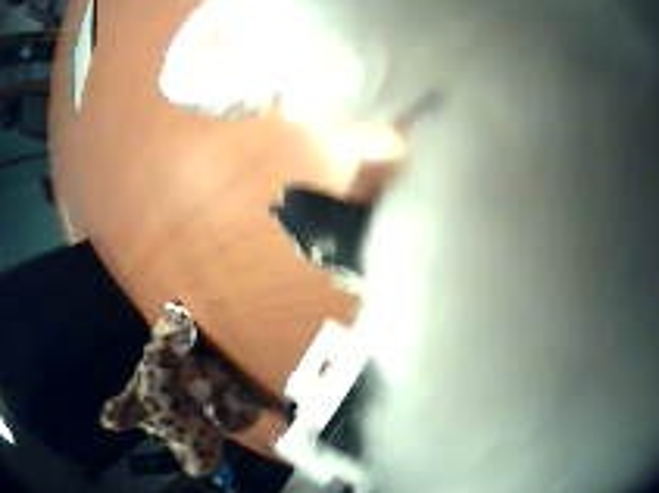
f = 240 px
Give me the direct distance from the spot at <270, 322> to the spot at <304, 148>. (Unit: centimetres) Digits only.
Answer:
8.9
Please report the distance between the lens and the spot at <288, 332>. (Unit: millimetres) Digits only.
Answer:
116
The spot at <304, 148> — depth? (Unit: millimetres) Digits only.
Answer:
71
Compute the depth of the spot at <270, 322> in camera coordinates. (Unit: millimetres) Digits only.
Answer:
120
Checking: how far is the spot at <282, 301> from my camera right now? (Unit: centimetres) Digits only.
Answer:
10.7
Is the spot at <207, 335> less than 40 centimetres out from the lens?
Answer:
yep
